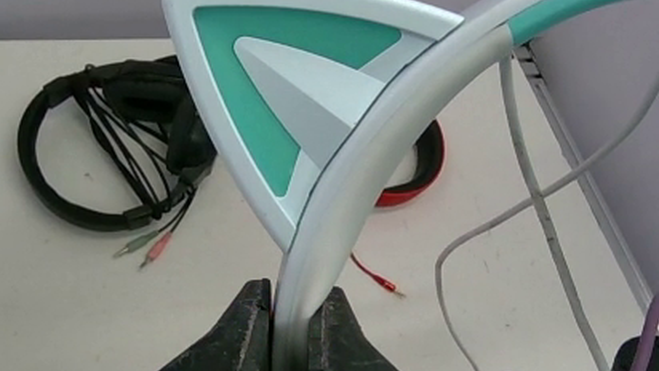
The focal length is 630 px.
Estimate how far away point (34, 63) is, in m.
0.644
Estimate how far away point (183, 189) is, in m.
0.596
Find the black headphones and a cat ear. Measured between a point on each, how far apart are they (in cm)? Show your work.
Black headphones: pixel (146, 95), depth ≈ 59.5 cm
Cat ear: pixel (288, 61), depth ≈ 11.6 cm
Gap in the image plane ≈ 18.6 cm
Depth gap = 59.5 − 11.6 = 47.9 cm
Distance = √(gap in the image plane² + depth gap²) = √(18.6² + 47.9²) = 51.4 cm
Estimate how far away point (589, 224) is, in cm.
78.4
